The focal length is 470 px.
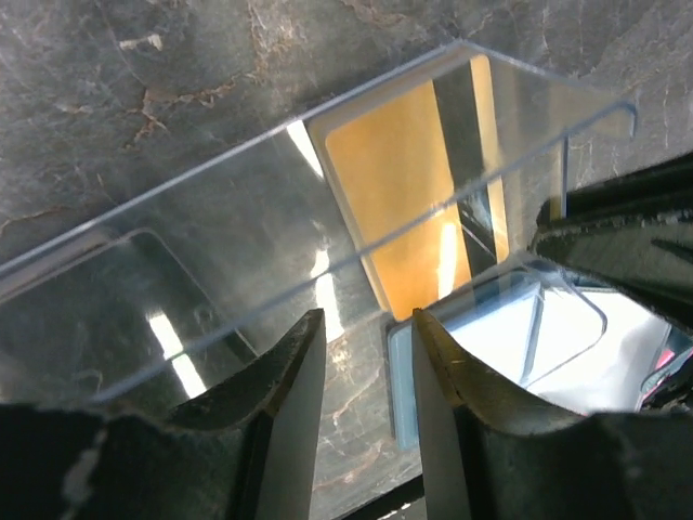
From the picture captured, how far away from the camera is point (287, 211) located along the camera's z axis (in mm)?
153

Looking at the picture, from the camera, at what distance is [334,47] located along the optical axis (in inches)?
5.07

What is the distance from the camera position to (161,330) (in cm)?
16.0

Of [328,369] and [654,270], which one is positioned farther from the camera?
[328,369]

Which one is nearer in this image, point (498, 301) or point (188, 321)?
point (188, 321)

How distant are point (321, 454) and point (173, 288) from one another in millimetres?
139

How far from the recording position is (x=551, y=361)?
0.252 m

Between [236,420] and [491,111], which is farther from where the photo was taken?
[491,111]

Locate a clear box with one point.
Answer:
[190, 249]

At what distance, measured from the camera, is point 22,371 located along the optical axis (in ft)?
0.484

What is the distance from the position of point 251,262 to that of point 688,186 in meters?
0.132

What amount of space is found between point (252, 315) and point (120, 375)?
0.047 m

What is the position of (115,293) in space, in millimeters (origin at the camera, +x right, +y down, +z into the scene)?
(-70, 10, 146)

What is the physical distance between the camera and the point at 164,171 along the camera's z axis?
0.130 metres

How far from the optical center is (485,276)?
0.699 feet

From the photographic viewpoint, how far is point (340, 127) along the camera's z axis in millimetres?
143

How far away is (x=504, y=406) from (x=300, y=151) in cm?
9.7

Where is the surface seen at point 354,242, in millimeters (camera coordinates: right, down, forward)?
(3, -7, 172)

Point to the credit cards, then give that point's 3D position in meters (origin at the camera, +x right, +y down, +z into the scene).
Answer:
(401, 206), at (0.020, -0.019, 0.168)
